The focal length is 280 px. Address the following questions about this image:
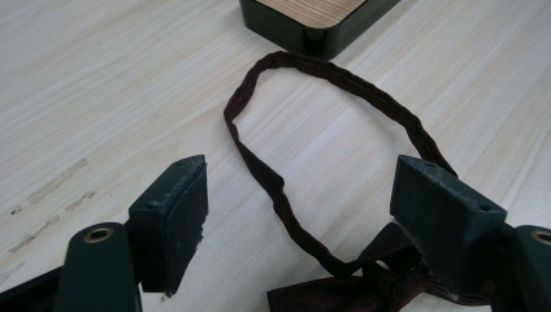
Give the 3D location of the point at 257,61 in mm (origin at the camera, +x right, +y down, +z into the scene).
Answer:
(-13, -68, 202)

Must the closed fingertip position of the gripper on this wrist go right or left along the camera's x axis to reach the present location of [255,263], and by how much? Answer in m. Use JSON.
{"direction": "left", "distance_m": 0.020}

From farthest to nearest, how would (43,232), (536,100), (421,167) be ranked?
(536,100)
(43,232)
(421,167)

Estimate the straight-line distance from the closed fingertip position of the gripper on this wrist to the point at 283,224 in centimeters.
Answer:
5.1

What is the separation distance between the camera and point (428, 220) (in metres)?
0.08

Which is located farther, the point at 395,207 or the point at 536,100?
the point at 536,100

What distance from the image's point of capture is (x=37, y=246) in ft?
0.52

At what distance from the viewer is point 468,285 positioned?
0.226ft

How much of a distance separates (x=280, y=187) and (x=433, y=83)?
0.13 m

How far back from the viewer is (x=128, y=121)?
7.84 inches

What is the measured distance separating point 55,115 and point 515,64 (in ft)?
1.11

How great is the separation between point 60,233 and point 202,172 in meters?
0.13

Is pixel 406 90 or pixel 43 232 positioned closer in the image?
pixel 43 232

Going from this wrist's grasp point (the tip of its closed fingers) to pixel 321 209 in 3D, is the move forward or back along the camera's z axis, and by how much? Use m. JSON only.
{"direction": "forward", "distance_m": 0.044}

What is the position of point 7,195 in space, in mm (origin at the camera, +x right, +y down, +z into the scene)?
(-168, 25, 175)

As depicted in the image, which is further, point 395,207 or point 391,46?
point 391,46

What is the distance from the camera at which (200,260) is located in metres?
0.15

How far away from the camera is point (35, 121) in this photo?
20.5 cm

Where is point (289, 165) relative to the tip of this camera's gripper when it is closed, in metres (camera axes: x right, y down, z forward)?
(-0.001, -0.002, 0.059)

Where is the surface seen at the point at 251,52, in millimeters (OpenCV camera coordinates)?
(-20, -84, 228)

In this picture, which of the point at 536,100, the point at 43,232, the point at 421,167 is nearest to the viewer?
the point at 421,167

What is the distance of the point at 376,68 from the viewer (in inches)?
8.25

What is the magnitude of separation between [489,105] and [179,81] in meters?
0.22

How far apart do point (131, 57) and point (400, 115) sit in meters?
0.21

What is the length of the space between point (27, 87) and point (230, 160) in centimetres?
18.5

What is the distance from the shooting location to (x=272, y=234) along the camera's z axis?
0.499ft

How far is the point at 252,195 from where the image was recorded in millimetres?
164
